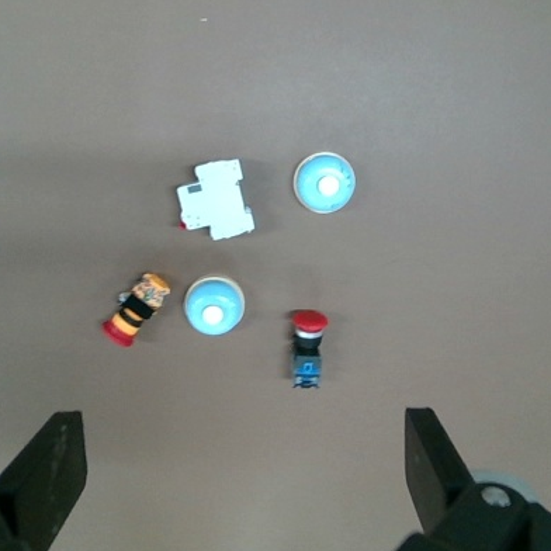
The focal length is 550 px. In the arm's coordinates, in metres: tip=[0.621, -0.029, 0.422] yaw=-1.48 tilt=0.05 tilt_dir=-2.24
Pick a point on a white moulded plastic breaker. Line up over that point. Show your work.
White moulded plastic breaker: at (212, 201)
Where the gripper would land: (250, 221)
Gap right in the image ~ -0.037 m
Gap up in the image ~ 0.020 m
Image right, in the arm's axes = (cos(yaw), sin(yaw)) = (cos(-1.48), sin(-1.48)) = (0.091, -0.996)
Image up, in the arm's axes = (-sin(yaw), cos(yaw)) = (0.996, 0.091)
Move = gap right * image right + gap up * image up = -0.037 * (0.091, -0.996) + 0.020 * (0.996, 0.091) = (0.017, 0.039) m
Goal = tip + move = (0.621, -0.029) + (0.017, 0.039) = (0.638, 0.010) m
Distance to move = sqrt(0.017**2 + 0.039**2) = 0.043 m
Lined up before moving (within 0.02 m)? 0.043 >= 0.02, so no
